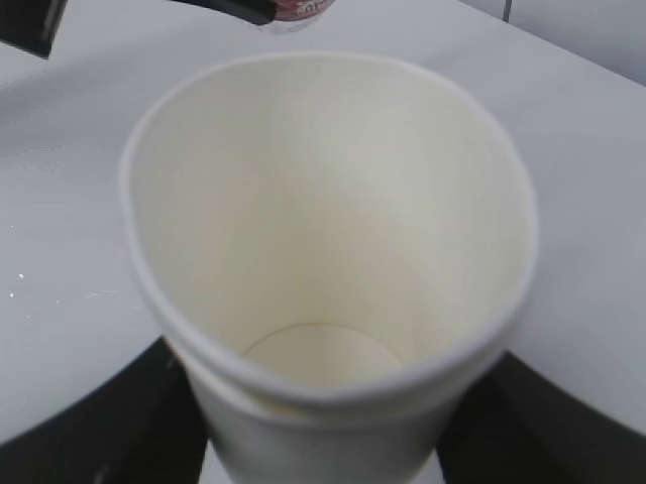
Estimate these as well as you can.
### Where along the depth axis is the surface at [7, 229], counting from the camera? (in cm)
30.3 centimetres

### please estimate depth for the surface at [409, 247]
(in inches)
4.8 inches

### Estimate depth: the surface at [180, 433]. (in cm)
8.5 centimetres

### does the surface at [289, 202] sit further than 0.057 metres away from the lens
yes

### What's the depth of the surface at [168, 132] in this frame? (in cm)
8.8 centimetres

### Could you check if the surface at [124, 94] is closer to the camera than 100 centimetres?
yes

